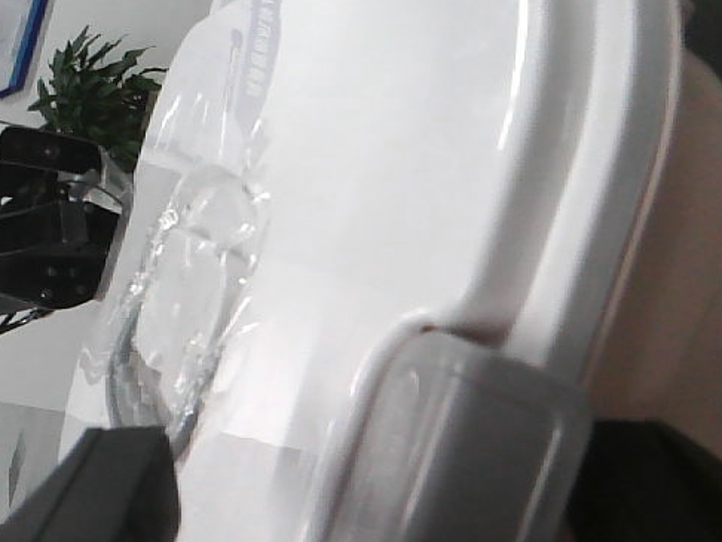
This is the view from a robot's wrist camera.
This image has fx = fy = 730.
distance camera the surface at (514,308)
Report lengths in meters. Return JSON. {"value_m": 0.091}
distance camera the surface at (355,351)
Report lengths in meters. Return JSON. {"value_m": 0.113}
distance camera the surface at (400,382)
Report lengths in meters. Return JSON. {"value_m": 0.094}
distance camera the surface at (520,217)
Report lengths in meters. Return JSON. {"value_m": 0.091}
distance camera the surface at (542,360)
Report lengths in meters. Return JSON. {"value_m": 0.087}
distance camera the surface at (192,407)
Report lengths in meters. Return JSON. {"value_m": 0.169}
